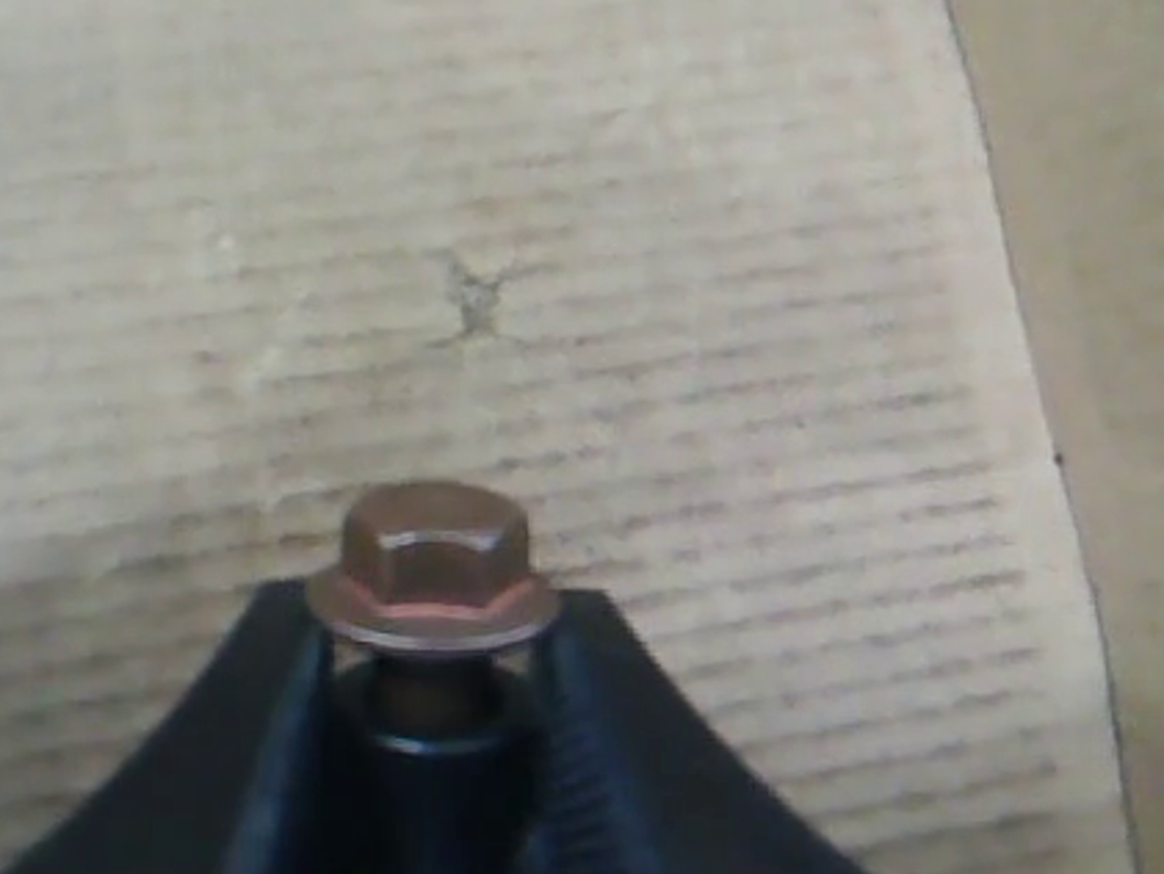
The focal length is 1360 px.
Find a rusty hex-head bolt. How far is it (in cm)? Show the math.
Position in the image: (432, 576)
Edges: (324, 569), (532, 569)
Size in the image = 532 - 324 = 208 px
Actual size ≈ 1.7 cm
Distance from the camera = focal length · actual size / size in the image = 1360 · 1.7 / 208 = 11.1 cm
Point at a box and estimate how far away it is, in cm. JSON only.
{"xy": [100, 142], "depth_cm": 14.9}
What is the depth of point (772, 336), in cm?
15.6
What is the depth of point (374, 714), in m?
0.102
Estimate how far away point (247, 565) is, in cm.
14.4
